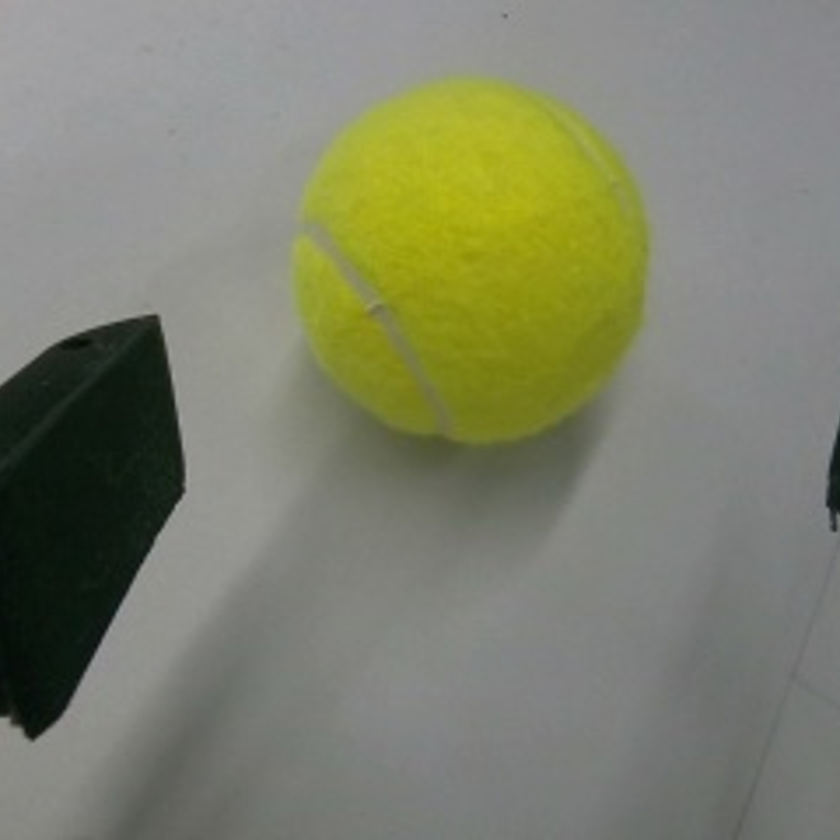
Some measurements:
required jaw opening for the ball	0.06 m
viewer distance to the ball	0.11 m
